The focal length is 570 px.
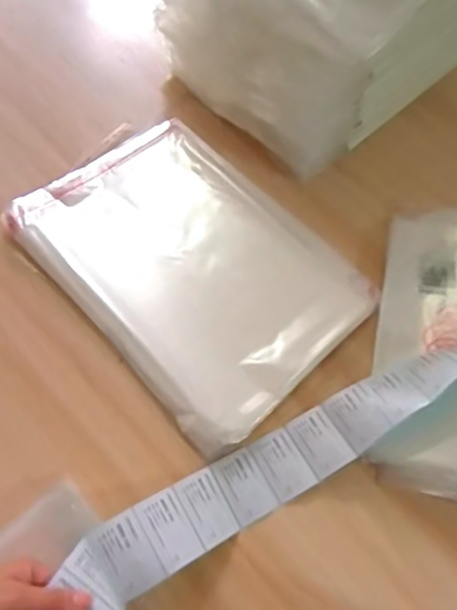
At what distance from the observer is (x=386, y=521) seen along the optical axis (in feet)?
1.737

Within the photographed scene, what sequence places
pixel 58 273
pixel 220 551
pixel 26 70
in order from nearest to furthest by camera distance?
pixel 220 551
pixel 58 273
pixel 26 70

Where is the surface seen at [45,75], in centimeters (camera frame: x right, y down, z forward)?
(-25.9, -32.4, 76.6)

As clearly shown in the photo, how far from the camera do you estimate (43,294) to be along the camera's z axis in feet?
1.969

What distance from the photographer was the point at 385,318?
61.3 centimetres

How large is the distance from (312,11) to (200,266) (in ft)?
0.927

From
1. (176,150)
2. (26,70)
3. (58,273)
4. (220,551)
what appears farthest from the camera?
(26,70)

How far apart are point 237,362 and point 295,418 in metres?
0.078

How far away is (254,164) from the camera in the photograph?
716mm

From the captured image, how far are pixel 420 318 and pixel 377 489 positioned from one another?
18.1cm

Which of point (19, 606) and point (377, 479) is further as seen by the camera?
point (377, 479)

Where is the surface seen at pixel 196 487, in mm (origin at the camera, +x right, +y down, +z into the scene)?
(-30, 162, 513)

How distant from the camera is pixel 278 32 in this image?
611 mm

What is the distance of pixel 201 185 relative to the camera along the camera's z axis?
67.7 cm

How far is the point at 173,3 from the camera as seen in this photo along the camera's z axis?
2.232 ft

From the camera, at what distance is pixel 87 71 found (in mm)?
787

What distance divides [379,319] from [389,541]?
8.43 inches

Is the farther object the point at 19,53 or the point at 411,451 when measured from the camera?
the point at 19,53

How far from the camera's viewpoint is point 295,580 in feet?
1.639

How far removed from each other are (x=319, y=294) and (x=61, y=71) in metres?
0.496

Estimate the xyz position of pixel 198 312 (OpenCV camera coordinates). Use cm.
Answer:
(-3.2, 0.8, 59.1)

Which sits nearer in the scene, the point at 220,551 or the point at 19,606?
the point at 19,606

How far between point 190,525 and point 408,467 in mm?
208
